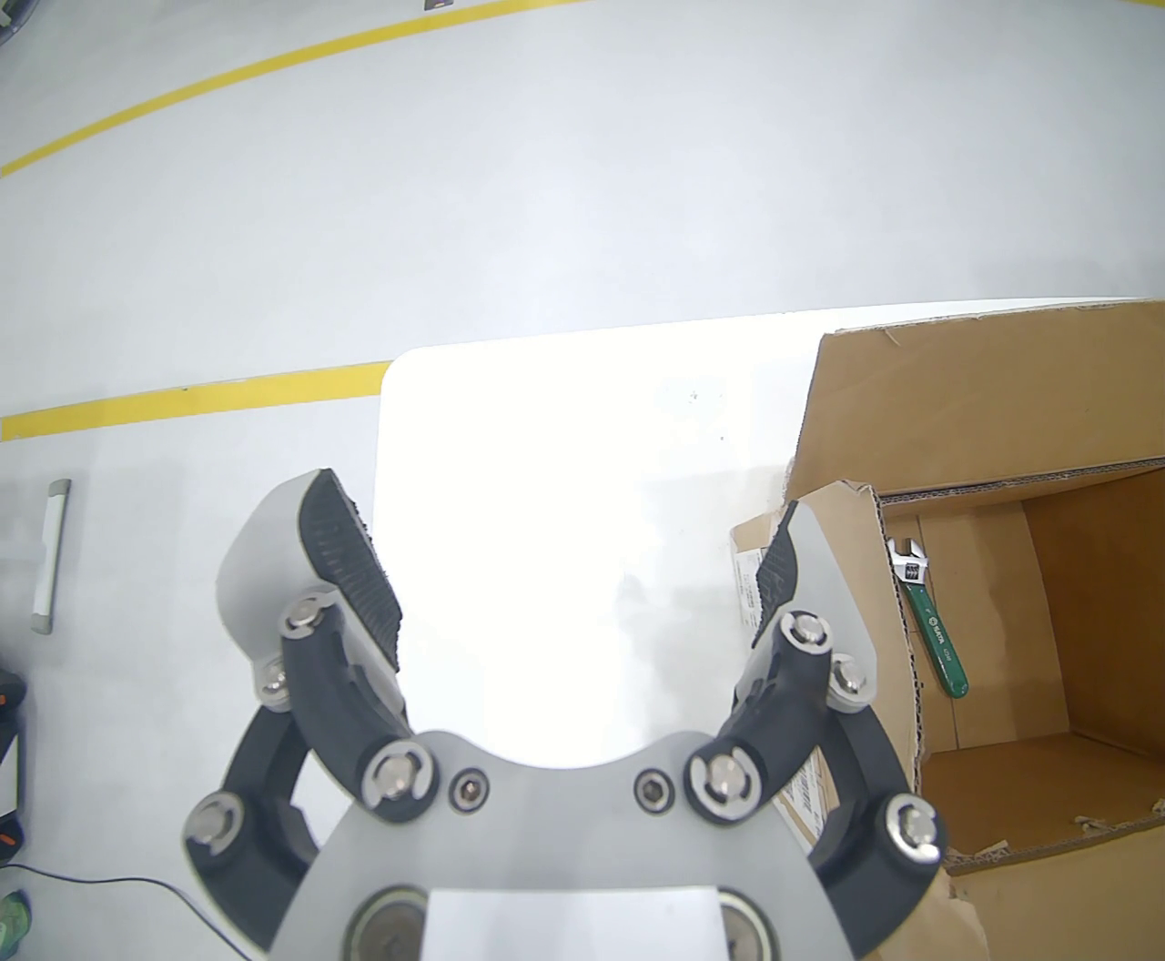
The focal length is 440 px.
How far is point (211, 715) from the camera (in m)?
1.131
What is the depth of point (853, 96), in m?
1.256
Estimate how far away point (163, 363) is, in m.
1.371
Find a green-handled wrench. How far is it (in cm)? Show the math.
Location: (934, 626)
Endpoints: (902, 543), (954, 698)
Apparent size = sqrt((954 - 902)^2 + (698 - 543)^2) = 163 px
Actual size: about 14.8 cm
Distance = focal length * actual size / apparent size = 440 * 14.8 / 163 = 40.0 cm
